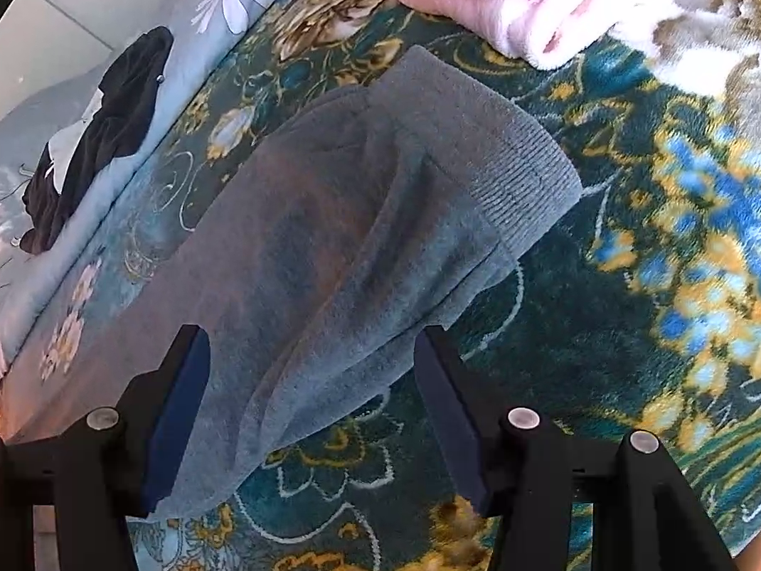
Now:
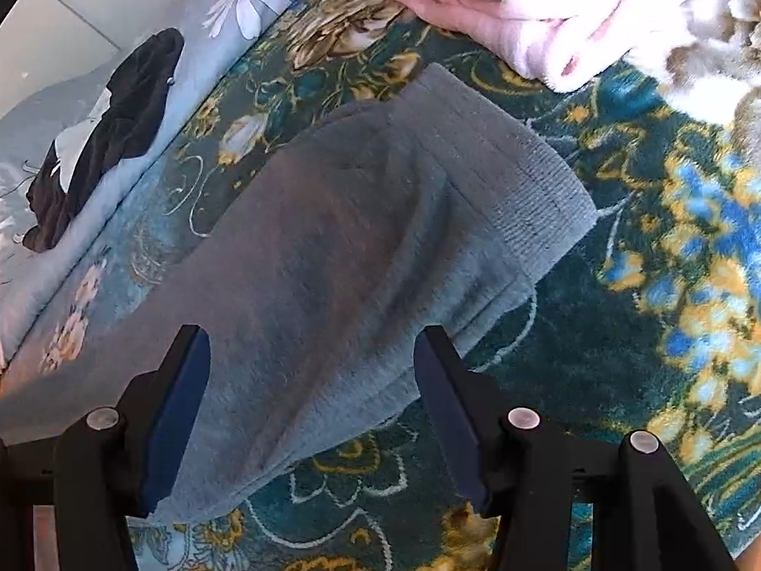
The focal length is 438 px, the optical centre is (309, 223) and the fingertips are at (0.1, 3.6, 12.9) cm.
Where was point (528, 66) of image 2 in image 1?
[510, 45]
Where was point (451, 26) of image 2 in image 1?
[434, 10]
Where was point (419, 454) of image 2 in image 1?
[405, 445]
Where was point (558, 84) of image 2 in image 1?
[541, 62]
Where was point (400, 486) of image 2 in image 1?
[386, 478]
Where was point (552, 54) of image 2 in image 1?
[534, 31]
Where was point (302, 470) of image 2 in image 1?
[289, 463]
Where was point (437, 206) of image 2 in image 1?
[414, 179]
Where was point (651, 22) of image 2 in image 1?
out of view
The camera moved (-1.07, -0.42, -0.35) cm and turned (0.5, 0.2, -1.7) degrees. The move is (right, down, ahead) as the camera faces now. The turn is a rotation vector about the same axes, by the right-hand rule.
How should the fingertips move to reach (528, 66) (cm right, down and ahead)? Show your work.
In image 1: (510, 45)
Lens distortion: too large to triangulate
Estimated depth ≈ 20.5 cm
Right of the camera ≈ 11.9 cm
Down from the camera ≈ -8.5 cm
From the fingertips = (right, down, depth) - fingertips = (11.9, -8.5, 20.5) - (0.1, 3.6, 12.9) = (11.8, -12.1, 7.6) cm
Between the fingers? no
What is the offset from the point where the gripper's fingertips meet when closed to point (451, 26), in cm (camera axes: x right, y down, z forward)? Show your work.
In image 1: (434, 10)
Lens distortion: too large to triangulate
Estimated depth ≈ 27.2 cm
Right of the camera ≈ 10.0 cm
Down from the camera ≈ -13.7 cm
From the fingertips = (right, down, depth) - fingertips = (10.0, -13.7, 27.2) - (0.1, 3.6, 12.9) = (9.9, -17.3, 14.3) cm
Between the fingers? no
